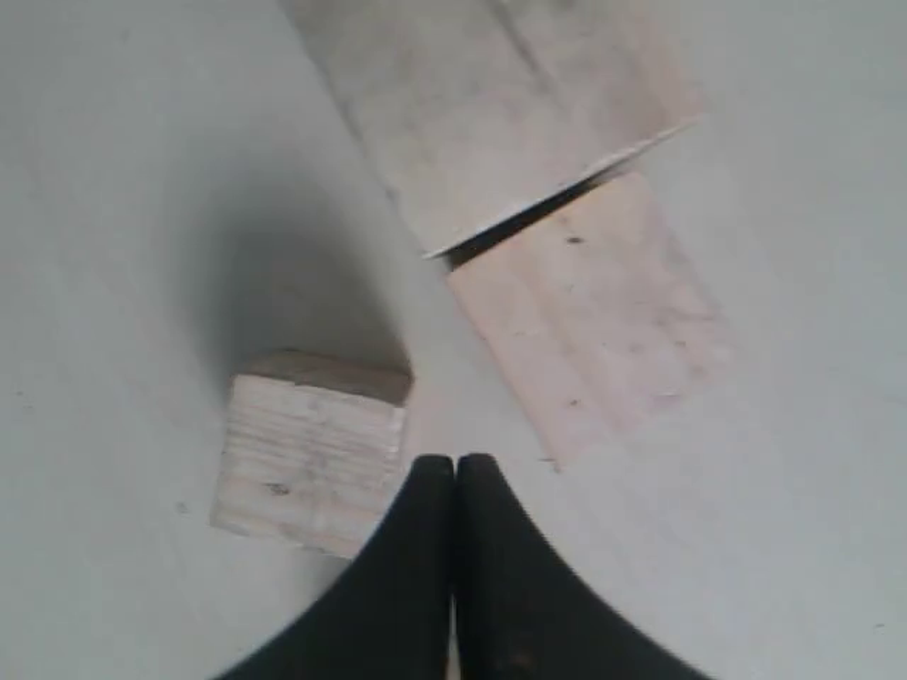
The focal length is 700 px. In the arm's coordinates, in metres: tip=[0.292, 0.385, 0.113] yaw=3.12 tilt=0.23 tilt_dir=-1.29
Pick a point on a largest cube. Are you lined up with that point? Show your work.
Largest cube: at (482, 99)
Spot straight below the gripper: (468, 351)
Offset right in the image ≈ 0.003 m
Offset up in the image ≈ 0.076 m
Image right, in the arm's axes = (cos(yaw), sin(yaw)) = (cos(3.12), sin(3.12)) = (-1.000, 0.022)
Image up, in the arm's axes = (-sin(yaw), cos(yaw)) = (-0.022, -1.000)
Move = offset right × image right + offset up × image up = 0.003 × (-1.000, 0.022) + 0.076 × (-0.022, -1.000) = (-0.005, -0.076) m
Target = tip + move = (0.292, 0.385) + (-0.005, -0.076) = (0.287, 0.309) m
Distance to move = √((-0.005)² + (-0.076)²) = 0.076 m
Lined up (within 0.02 m)? 0.076 ≥ 0.02, so no
